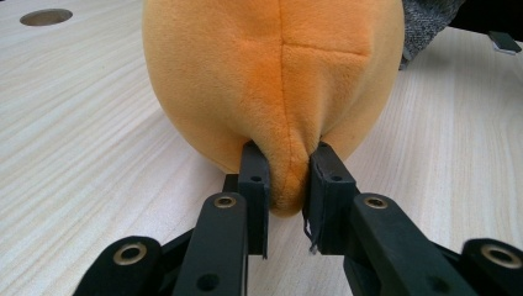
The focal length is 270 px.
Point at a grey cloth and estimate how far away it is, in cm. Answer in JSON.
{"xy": [429, 14], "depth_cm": 22.5}
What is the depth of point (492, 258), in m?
0.055
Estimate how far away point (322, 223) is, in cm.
7.9
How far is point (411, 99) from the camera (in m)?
0.219
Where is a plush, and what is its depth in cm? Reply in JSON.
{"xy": [273, 70], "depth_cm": 7.7}
